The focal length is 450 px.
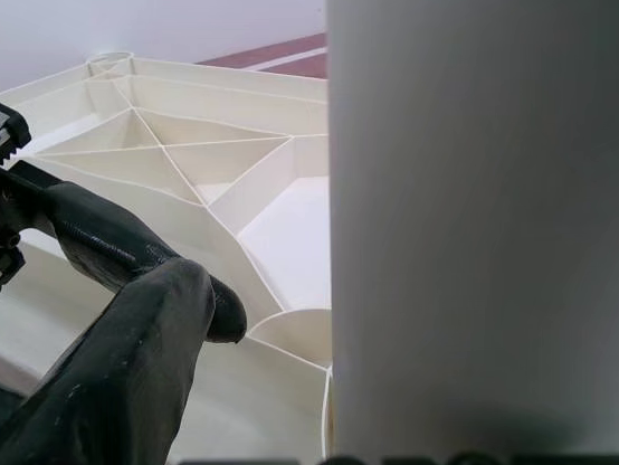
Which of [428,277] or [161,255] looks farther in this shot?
[161,255]

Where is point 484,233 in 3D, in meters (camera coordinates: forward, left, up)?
(0.058, -0.022, 0.000)

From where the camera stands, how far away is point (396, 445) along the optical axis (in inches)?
3.31

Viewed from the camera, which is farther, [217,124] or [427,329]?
[217,124]

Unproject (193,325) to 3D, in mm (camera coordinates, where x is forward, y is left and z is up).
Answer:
(86, 22, -18)

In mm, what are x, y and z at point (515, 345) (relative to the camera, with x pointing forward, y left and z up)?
(63, -29, -16)

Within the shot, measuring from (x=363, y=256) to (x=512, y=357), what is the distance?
2.6cm

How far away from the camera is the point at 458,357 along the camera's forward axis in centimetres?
6.8

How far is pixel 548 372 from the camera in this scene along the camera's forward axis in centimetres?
6.5

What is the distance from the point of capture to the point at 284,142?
0.950 feet

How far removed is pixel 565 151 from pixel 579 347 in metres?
0.028

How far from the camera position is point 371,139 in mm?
62

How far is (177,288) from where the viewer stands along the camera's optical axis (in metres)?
0.084

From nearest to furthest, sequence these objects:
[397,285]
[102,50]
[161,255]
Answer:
1. [397,285]
2. [161,255]
3. [102,50]

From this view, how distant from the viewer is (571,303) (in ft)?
0.192

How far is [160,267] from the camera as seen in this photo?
9.7cm

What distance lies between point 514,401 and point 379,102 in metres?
0.049

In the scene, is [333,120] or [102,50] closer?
[333,120]

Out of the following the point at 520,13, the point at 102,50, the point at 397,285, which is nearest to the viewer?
the point at 520,13

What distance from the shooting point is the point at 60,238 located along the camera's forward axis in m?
0.136

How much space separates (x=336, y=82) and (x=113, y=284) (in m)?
0.095
